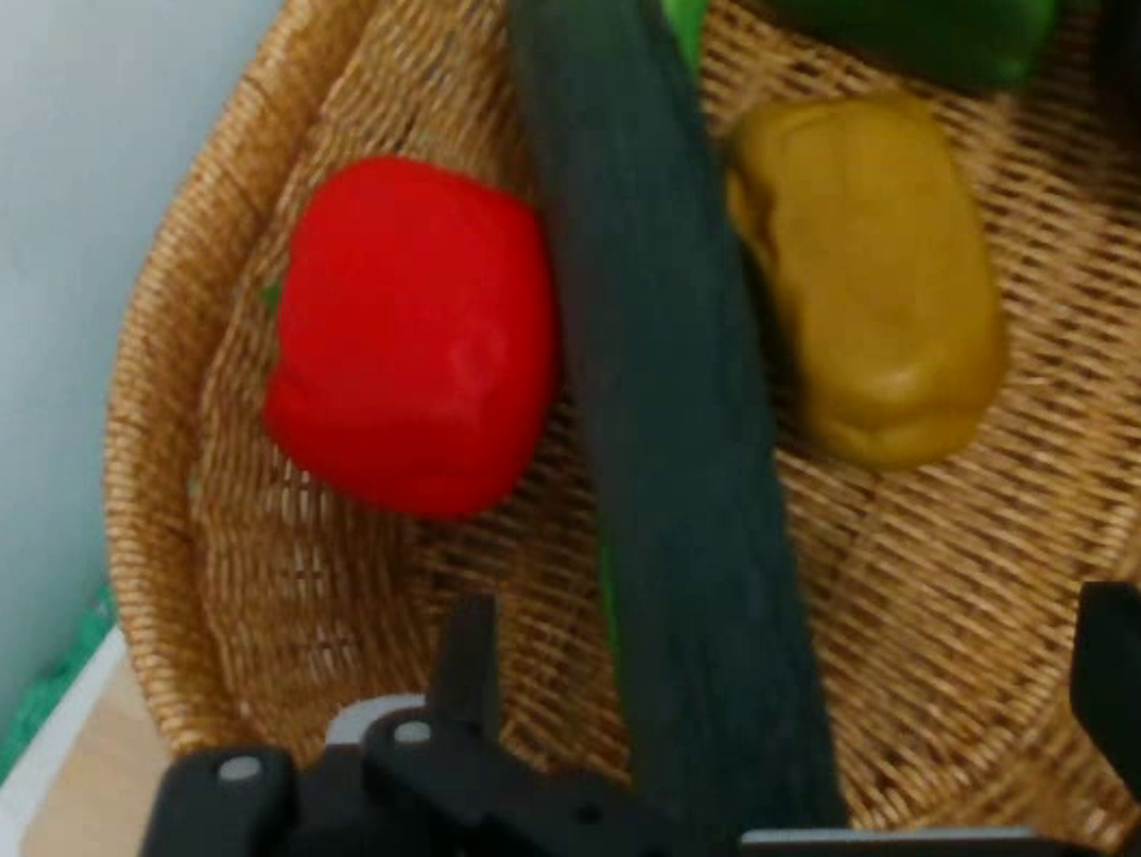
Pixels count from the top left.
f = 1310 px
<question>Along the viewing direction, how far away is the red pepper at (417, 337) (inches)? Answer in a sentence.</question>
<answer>Along the camera's viewing axis, the red pepper at (417, 337) is 10.8 inches out.</answer>
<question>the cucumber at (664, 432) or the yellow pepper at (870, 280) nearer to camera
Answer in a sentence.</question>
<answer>From the camera's viewpoint, the closer of the cucumber at (664, 432) and the yellow pepper at (870, 280) is the cucumber.</answer>
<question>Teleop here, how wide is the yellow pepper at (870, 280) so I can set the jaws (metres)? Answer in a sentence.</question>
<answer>The true width of the yellow pepper at (870, 280) is 0.047 metres.</answer>
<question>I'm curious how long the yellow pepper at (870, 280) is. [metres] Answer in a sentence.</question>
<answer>The longest visible dimension of the yellow pepper at (870, 280) is 0.088 metres.</answer>
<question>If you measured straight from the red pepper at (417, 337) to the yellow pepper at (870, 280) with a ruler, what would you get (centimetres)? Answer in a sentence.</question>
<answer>Taking depth into account, the red pepper at (417, 337) and the yellow pepper at (870, 280) are 9.7 centimetres apart.</answer>
